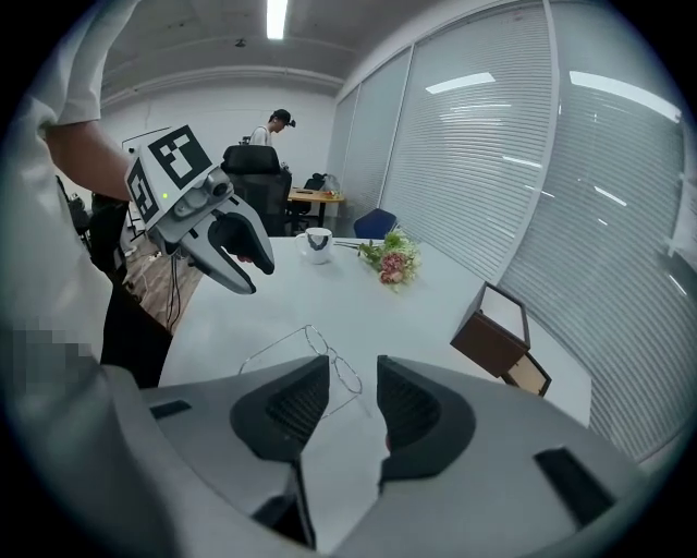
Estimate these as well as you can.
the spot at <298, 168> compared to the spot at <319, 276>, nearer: spot at <319, 276>
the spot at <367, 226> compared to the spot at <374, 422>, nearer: spot at <374, 422>
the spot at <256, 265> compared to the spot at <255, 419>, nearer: spot at <255, 419>
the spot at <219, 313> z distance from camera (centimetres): 27
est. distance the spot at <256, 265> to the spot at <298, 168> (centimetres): 333
